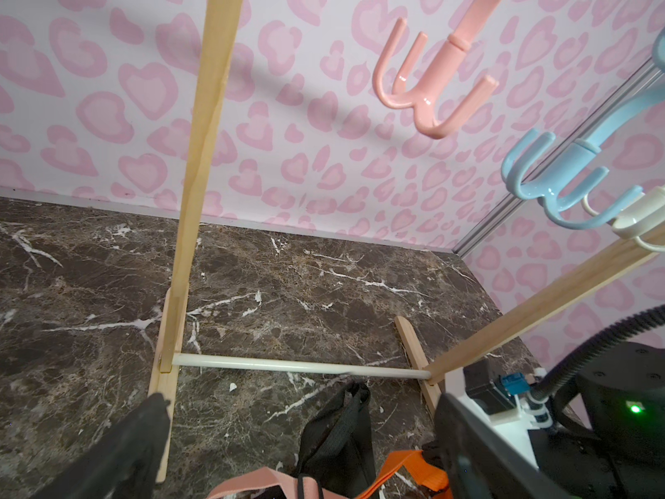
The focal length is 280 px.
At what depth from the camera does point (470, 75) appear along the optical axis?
0.545 m

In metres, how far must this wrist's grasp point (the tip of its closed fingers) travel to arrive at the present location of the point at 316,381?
0.349

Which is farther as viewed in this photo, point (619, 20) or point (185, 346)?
point (619, 20)

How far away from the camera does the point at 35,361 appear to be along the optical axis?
26.5cm

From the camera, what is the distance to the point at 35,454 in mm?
227

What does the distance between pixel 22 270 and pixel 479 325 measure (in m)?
0.860

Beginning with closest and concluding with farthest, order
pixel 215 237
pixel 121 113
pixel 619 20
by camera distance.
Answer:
pixel 121 113
pixel 215 237
pixel 619 20

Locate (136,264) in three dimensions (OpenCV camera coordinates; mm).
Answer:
(-297, 21, 389)

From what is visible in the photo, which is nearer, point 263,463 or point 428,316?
point 263,463

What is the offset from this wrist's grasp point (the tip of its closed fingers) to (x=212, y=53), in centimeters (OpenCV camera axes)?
(-3.5, -12.1, 0.7)

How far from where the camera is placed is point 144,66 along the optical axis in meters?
0.348

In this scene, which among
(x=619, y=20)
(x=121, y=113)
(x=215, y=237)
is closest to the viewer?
(x=121, y=113)

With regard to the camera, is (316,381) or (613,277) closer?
(613,277)

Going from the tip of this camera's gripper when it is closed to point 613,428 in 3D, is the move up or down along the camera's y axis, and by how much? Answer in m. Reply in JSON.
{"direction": "down", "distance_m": 0.077}

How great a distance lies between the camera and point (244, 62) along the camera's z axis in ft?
1.283

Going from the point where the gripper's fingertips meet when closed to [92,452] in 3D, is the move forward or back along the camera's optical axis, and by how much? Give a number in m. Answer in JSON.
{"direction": "back", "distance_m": 0.035}

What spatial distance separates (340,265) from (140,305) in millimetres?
381

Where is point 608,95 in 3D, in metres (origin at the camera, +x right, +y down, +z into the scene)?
(0.609, -0.323, 0.702)

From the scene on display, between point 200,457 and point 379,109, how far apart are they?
0.557 metres

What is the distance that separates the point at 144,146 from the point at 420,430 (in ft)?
1.986

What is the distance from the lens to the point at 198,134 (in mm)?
119

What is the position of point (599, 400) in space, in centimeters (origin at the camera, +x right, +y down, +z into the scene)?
(20.3, 10.9, 24.2)

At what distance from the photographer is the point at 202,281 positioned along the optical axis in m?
0.426

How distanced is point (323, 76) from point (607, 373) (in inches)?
18.24

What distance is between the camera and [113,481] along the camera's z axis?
0.060 m

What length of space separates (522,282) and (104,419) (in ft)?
3.141

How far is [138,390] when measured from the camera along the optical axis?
29.8cm
